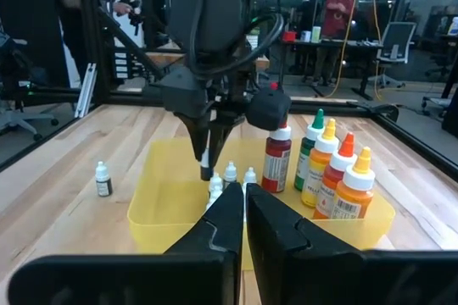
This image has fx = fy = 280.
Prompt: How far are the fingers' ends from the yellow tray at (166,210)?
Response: 10.5 in

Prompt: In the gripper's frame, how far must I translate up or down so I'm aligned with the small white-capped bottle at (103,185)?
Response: down 4.7 in

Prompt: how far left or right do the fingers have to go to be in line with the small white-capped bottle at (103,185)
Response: left 6.7 in

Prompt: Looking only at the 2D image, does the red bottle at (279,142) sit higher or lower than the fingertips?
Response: higher

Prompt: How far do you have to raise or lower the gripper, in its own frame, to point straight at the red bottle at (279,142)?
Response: down 2.5 in

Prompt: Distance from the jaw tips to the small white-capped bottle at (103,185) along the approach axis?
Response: 9.2 in

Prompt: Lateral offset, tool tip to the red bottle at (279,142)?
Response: right 2.6 in

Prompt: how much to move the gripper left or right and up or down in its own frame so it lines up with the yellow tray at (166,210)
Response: left 3.2 in, then down 5.6 in

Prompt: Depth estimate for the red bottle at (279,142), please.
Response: 14.4 in

